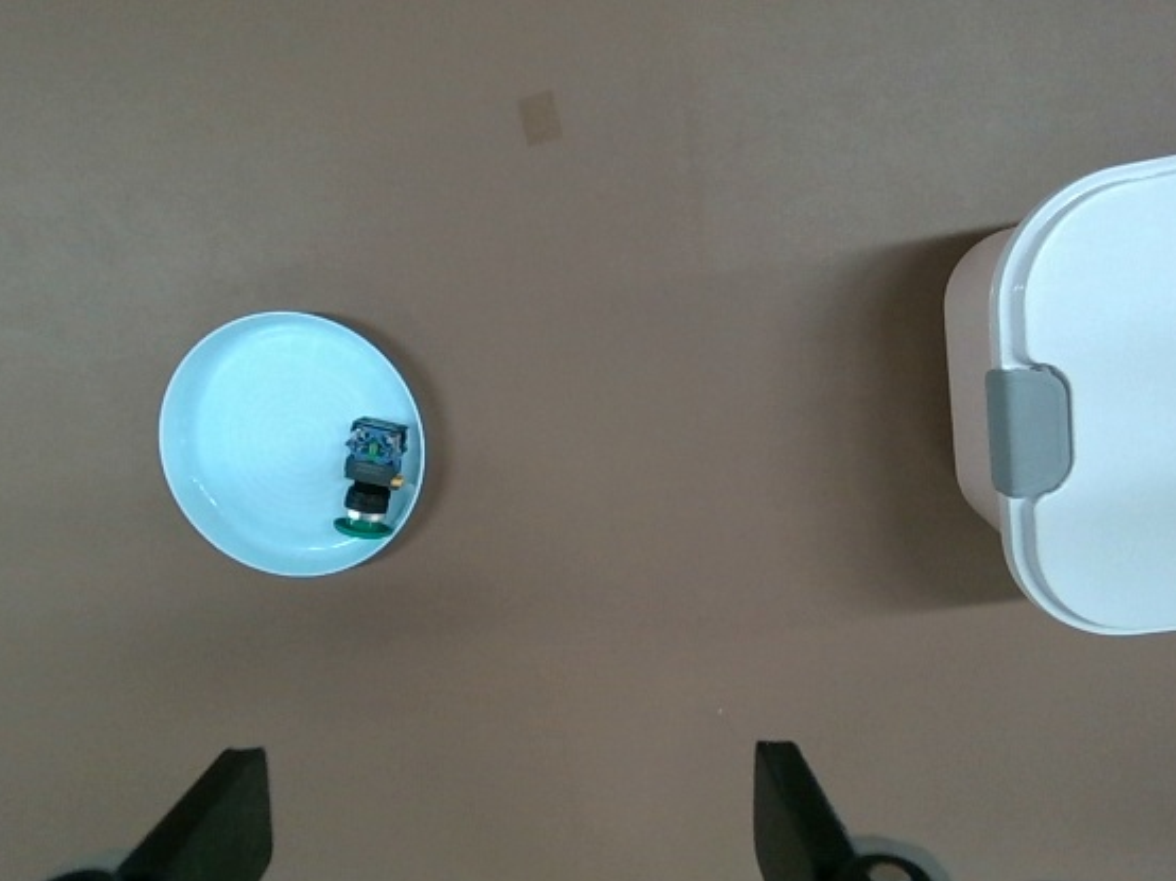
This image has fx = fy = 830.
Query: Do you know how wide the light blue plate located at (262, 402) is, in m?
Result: 0.183 m
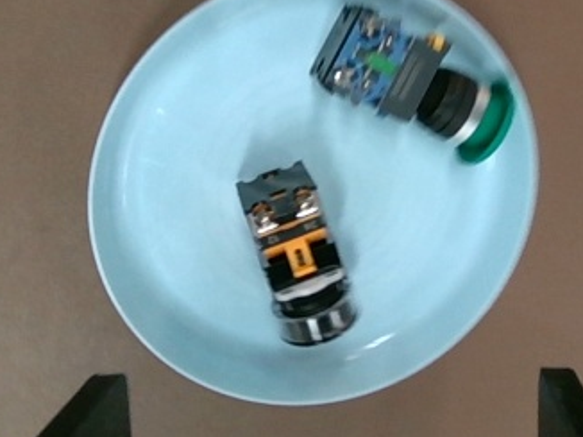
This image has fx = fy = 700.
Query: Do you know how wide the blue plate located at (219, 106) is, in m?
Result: 0.186 m
